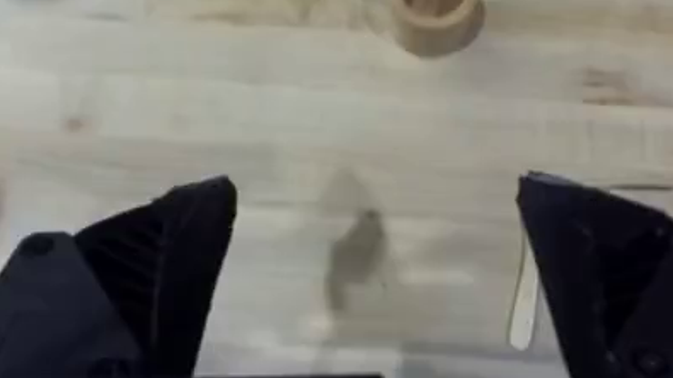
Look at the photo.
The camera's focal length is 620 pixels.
From the viewpoint of this photo, the point at (143, 137) is 18in away.
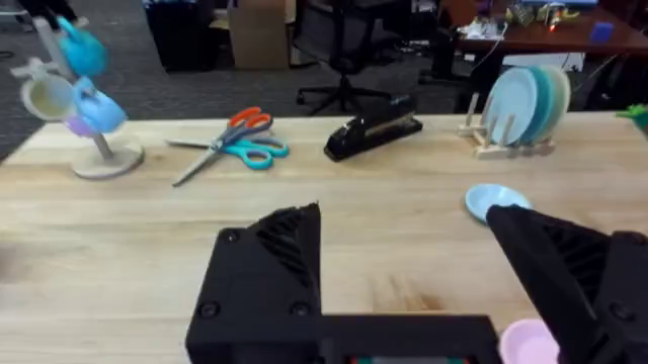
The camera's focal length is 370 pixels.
From the viewpoint of this photo, the point at (241, 47) is 120in away.
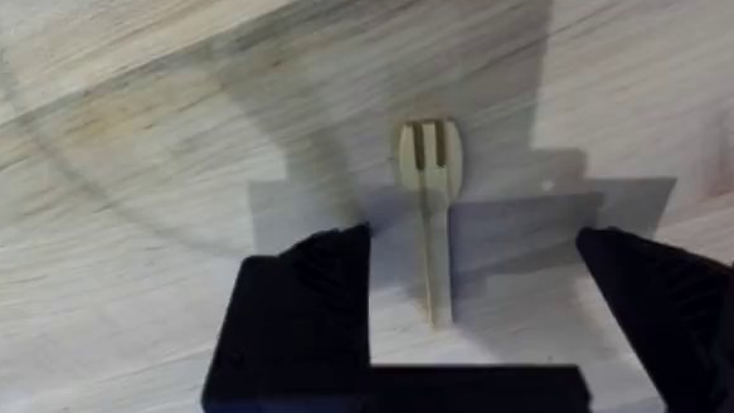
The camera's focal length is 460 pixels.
From the viewpoint of this photo, the point at (204, 98) is 7in away.
